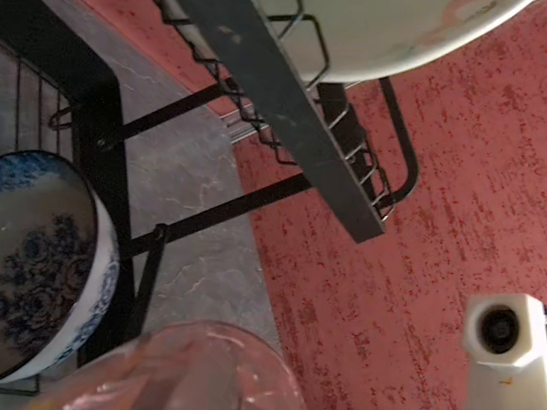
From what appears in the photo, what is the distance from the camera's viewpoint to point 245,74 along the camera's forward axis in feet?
0.513

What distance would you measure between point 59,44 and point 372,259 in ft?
1.694

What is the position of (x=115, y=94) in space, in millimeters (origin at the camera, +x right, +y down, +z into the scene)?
(-123, -79, 426)

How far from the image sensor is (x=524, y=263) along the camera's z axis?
66.5 cm

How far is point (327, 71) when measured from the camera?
0.175 m

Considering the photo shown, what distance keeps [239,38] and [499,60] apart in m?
0.723

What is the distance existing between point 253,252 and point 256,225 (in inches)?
4.52

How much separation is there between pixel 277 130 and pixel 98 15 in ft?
1.699

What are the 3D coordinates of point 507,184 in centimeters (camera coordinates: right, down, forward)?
(36.0, -2.8, 70.0)

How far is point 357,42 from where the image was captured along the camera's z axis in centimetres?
18.1

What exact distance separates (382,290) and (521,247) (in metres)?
0.221

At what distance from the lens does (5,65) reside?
1.314 ft

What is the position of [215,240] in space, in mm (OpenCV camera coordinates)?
(-72, 49, 651)

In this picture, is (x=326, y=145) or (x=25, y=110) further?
(x=25, y=110)

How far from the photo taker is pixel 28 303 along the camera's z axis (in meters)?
0.296

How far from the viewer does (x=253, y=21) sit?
14.2 cm

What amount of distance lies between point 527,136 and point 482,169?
0.263 feet

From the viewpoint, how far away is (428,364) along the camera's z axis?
2.257ft

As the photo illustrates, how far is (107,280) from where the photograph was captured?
253 mm
